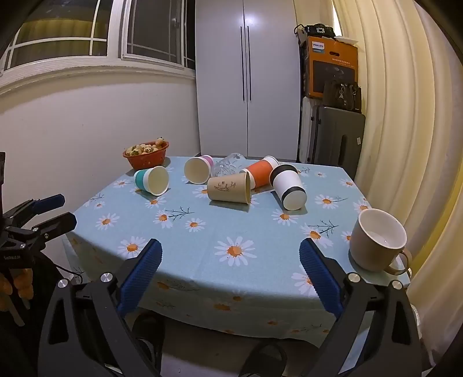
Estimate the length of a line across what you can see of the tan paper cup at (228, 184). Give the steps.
Physical span ≈ 5.5 cm
Opposite edges: (228, 175), (228, 201)
Apparent span = 201 - 175 = 26 px
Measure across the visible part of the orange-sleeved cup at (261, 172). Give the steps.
Physical span ≈ 6.2 cm
Opposite edges: (256, 162), (268, 184)
Apparent span = √((268 - 256)² + (184 - 162)²) = 25 px
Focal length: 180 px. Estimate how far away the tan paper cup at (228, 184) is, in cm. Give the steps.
Depth = focal length · physical span / apparent span = 180 · 5.5 / 26 = 38.1 cm
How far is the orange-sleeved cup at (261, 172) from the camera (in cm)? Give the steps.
Depth = focal length · physical span / apparent span = 180 · 6.2 / 25 = 44.6 cm
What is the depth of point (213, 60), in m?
1.381
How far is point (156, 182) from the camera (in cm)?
42.8
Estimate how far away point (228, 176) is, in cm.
38.5
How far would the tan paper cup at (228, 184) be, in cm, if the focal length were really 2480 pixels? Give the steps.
Depth = focal length · physical span / apparent span = 2480 · 5.5 / 26 = 524.6 cm
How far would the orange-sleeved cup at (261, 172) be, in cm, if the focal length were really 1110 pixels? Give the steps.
Depth = focal length · physical span / apparent span = 1110 · 6.2 / 25 = 275.3 cm
